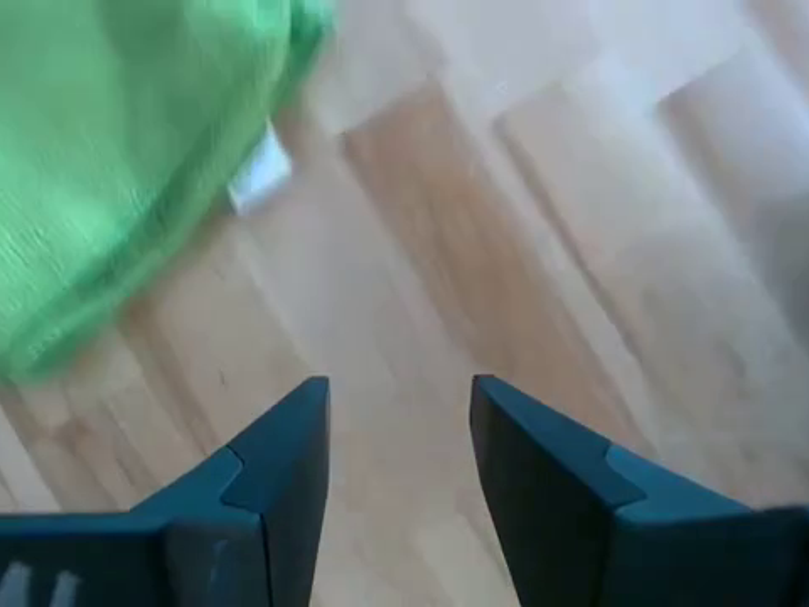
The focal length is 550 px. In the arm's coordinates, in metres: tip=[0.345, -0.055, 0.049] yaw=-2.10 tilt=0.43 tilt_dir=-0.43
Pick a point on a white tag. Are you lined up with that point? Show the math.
White tag: pixel (257, 174)
Going straight down, the gripper lands at: (396, 379)
Error right in the picture ≈ -0.044 m
Error up in the picture ≈ 0.065 m
Picture right, in the arm's axes = (cos(yaw), sin(yaw)) = (cos(-2.10), sin(-2.10)) = (-0.505, -0.863)
Picture up, in the arm's axes = (-sin(yaw), cos(yaw)) = (0.863, -0.505)
Move = error right * picture right + error up * picture up = -0.044 * (-0.505, -0.863) + 0.065 * (0.863, -0.505) = (0.078, 0.005) m
Goal = tip + move = (0.345, -0.055) + (0.078, 0.005) = (0.423, -0.050) m
Distance to move = sqrt(0.078^2 + 0.005^2) = 0.078 m
Lined up (within 0.02 m)? 0.078 >= 0.02, so no
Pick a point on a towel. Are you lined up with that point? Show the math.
Towel: pixel (59, 169)
Going straight down, the gripper lands at: (396, 379)
Error right in the picture ≈ -0.107 m
Error up in the picture ≈ 0.066 m
Picture right, in the arm's axes = (cos(yaw), sin(yaw)) = (cos(-2.10), sin(-2.10)) = (-0.505, -0.863)
Picture up, in the arm's axes = (-sin(yaw), cos(yaw)) = (0.863, -0.505)
Move = error right * picture right + error up * picture up = -0.107 * (-0.505, -0.863) + 0.066 * (0.863, -0.505) = (0.111, 0.059) m
Goal = tip + move = (0.345, -0.055) + (0.111, 0.059) = (0.456, 0.004) m
Distance to move = sqrt(0.111^2 + 0.059^2) = 0.126 m
Lined up (within 0.02 m)? 0.126 >= 0.02, so no
